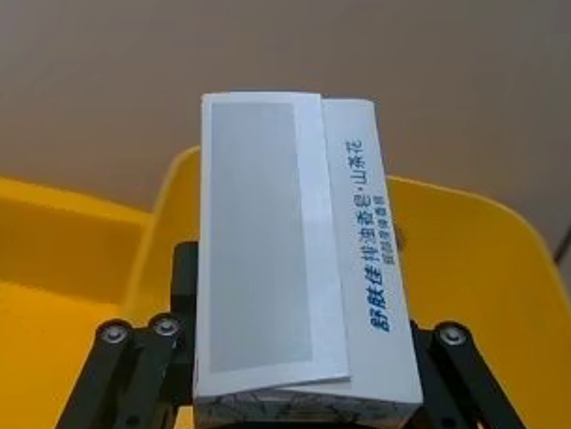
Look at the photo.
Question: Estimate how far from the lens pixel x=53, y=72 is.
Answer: Depth: 0.390 meters.

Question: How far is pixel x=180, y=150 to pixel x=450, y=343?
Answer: Approximately 0.284 meters.

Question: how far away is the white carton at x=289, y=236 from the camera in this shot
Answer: Estimated at 0.133 meters.

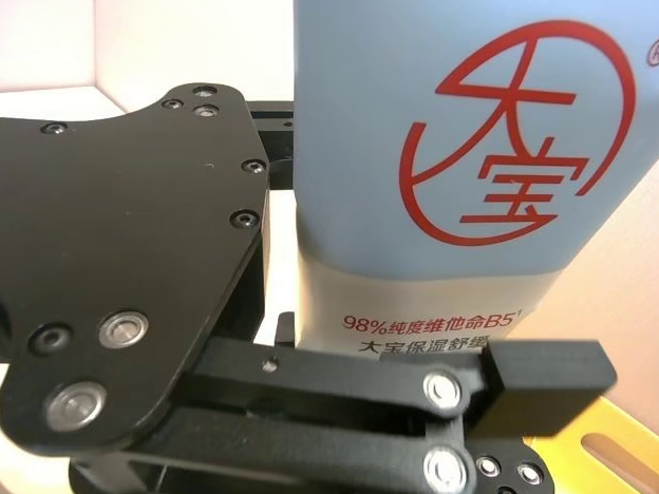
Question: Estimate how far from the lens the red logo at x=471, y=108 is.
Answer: Depth: 0.082 meters.

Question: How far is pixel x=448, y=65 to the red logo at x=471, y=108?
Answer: Approximately 0.010 meters.

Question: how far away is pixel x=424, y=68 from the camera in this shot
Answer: Estimated at 0.077 meters.

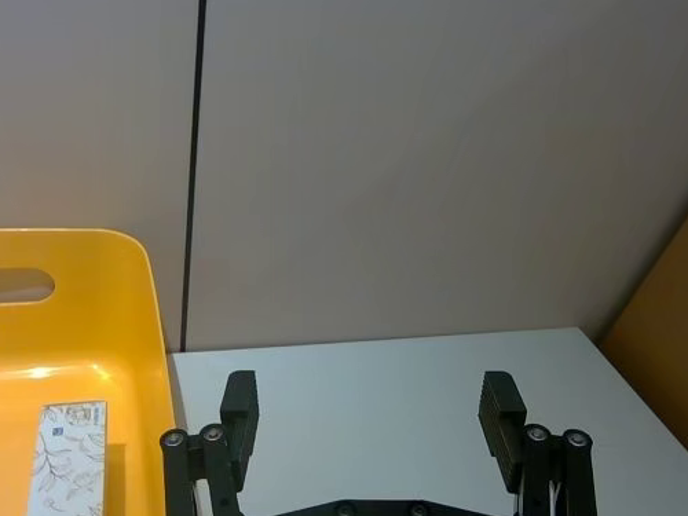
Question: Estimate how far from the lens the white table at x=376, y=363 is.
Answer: Depth: 0.481 meters.

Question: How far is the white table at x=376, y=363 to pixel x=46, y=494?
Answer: Approximately 0.283 meters.

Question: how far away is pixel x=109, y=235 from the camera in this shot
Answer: Estimated at 0.357 meters.

